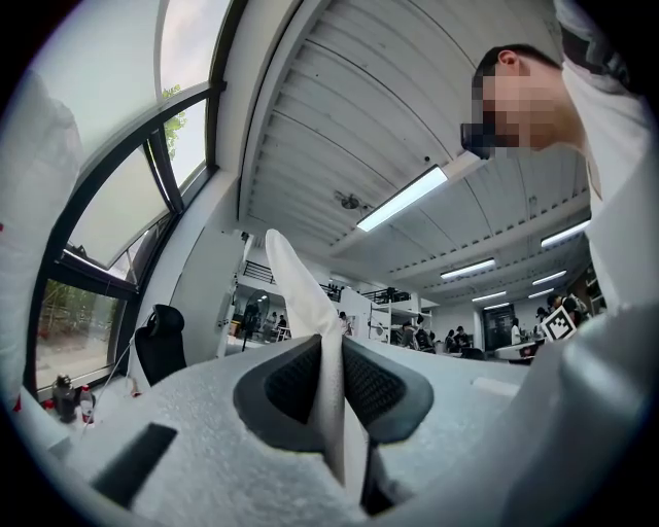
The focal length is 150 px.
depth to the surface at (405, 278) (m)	3.996
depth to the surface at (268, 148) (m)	1.477
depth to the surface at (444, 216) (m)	1.967
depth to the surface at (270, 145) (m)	1.442
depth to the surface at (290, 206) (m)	2.330
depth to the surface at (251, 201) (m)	2.283
